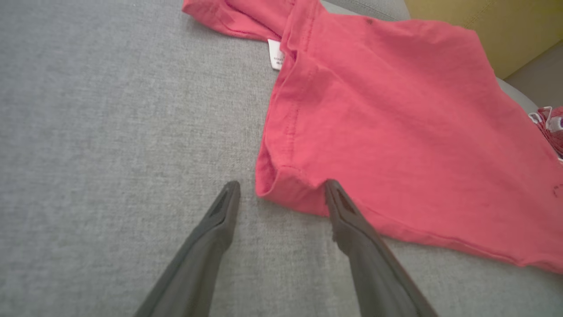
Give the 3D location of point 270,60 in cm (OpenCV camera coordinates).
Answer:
(-0.8, -7.7, 15.2)

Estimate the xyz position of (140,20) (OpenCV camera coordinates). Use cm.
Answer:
(-9.0, -9.5, 13.2)

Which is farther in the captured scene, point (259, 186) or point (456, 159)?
point (456, 159)

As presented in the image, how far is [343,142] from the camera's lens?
0.444ft

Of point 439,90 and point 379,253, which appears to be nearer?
point 379,253

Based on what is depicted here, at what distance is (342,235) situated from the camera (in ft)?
0.27

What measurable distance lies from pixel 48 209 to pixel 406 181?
18.2cm

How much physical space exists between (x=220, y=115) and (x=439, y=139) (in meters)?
0.16

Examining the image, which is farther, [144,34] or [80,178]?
[144,34]

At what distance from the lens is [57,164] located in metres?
0.08

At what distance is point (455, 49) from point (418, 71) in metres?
0.04

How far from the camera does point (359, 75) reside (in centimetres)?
15.7

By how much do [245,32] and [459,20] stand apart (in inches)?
22.33

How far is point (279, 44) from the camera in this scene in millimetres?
159

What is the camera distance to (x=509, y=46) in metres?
0.47

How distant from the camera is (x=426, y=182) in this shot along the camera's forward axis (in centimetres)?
14.6

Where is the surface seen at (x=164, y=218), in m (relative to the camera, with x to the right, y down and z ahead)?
(-0.049, 0.021, 0.089)

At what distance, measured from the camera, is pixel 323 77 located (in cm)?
14.5

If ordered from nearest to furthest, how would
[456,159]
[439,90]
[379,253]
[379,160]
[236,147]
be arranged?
1. [379,253]
2. [236,147]
3. [379,160]
4. [456,159]
5. [439,90]

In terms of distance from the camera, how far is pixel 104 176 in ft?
0.29

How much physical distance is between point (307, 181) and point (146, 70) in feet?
0.35

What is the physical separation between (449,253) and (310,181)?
108 mm

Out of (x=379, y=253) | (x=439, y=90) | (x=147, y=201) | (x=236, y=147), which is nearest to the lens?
(x=379, y=253)
